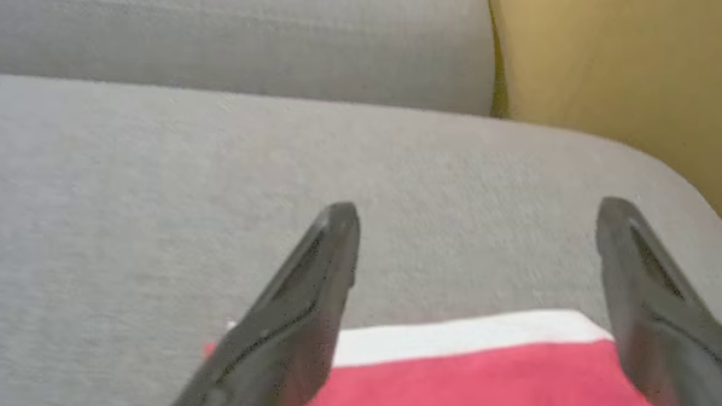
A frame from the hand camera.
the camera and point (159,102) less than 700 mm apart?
Yes.

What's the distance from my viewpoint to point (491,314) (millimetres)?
249 mm.

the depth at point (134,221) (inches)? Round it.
10 in.

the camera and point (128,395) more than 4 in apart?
Yes.

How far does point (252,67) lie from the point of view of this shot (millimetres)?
426 mm.

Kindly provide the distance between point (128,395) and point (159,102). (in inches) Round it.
6 in.

